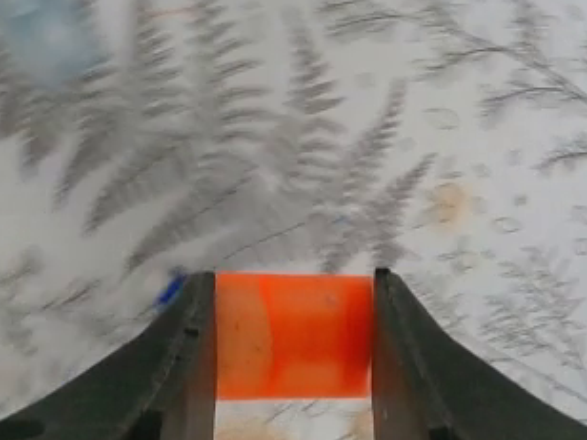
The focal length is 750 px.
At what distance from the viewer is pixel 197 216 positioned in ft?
0.80

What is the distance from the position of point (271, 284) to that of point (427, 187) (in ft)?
0.42

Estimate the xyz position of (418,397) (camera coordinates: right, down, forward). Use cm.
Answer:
(1.4, 2.0, 8.6)

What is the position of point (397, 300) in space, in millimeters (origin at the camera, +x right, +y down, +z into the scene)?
(17, 13, 122)

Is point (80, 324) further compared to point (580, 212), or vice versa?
point (580, 212)

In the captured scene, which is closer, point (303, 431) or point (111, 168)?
point (111, 168)

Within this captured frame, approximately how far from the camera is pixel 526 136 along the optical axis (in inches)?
10.20

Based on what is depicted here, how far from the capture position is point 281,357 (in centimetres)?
13.5

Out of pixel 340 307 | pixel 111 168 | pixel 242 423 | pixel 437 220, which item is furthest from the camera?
pixel 437 220

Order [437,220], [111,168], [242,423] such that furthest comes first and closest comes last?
1. [437,220]
2. [111,168]
3. [242,423]

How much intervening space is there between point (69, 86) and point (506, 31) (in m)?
0.14

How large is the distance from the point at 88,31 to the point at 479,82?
129mm

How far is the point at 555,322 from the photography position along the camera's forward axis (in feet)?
0.90

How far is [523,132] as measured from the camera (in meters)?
0.26

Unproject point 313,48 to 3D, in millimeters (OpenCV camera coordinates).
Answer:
(7, -56, 242)

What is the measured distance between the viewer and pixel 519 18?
252 millimetres

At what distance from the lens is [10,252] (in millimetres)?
237

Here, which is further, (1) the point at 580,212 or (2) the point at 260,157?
(1) the point at 580,212

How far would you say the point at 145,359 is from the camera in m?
0.10

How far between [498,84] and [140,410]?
0.20 m

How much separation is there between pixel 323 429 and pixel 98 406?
19.3 centimetres

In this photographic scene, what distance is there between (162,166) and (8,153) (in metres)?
0.05

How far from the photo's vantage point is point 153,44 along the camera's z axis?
0.764 ft
